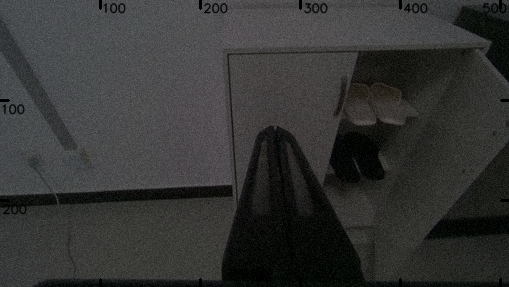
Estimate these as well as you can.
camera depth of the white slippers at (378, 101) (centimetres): 69.9
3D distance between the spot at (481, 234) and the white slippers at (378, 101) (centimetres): 87.9
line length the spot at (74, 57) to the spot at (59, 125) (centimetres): 26.6
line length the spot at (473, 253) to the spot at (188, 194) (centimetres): 119.9
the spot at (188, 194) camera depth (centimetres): 115.6
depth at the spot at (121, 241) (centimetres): 103.7
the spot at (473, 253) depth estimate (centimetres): 103.9
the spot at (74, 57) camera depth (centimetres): 74.1
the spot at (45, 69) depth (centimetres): 75.5
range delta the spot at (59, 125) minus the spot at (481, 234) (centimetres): -20.9
